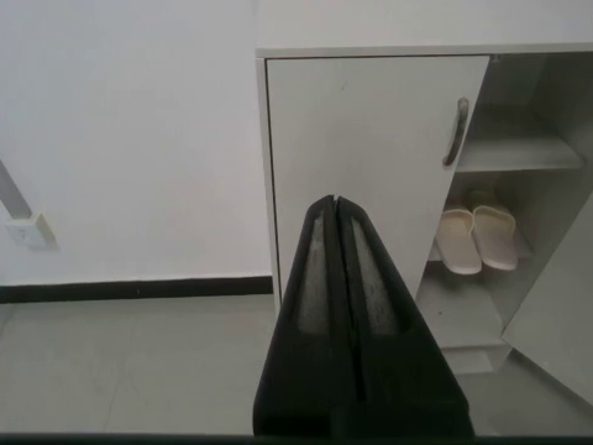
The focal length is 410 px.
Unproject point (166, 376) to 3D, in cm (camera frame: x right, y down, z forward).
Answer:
(-30.1, 35.5, 93.5)

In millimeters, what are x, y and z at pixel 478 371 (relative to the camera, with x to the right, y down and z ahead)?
(424, 347, 931)

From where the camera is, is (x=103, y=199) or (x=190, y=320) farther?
(x=190, y=320)

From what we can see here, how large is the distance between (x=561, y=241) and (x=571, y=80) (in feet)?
0.839

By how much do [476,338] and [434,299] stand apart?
0.118 meters

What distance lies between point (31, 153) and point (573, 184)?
96.2 centimetres

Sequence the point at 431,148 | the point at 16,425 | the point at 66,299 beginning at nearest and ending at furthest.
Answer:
the point at 431,148 → the point at 16,425 → the point at 66,299

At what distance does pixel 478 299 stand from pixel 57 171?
940 millimetres

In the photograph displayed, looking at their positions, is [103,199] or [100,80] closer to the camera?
[100,80]

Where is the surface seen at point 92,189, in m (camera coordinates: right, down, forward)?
(-0.424, -0.068, 0.847)

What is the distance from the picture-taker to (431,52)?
40.2 cm

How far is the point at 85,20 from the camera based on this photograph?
632 mm

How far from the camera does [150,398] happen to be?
89.9 centimetres

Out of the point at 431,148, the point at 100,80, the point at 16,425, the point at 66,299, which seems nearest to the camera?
the point at 431,148

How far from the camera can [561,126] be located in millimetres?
660

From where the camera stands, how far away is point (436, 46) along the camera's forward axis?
0.397m

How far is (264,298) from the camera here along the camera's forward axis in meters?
1.075

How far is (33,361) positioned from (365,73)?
101.4 centimetres

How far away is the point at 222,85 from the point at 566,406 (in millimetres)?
994

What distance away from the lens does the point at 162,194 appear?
2.829 ft

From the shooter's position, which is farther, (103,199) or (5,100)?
(103,199)

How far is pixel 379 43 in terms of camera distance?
39.5 cm

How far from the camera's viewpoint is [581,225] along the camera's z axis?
23.72 inches
